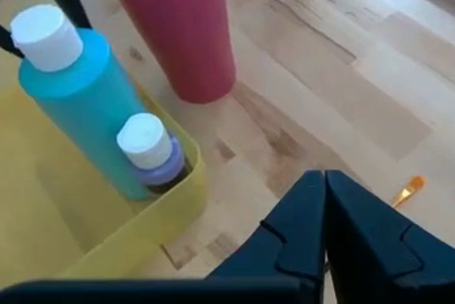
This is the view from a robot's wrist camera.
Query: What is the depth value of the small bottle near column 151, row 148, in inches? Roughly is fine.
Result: 9in
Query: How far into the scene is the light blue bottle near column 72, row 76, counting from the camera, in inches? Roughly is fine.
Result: 9in
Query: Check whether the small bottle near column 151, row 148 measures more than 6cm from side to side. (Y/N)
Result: N
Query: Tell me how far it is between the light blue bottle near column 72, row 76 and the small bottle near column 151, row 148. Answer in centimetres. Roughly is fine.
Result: 5cm
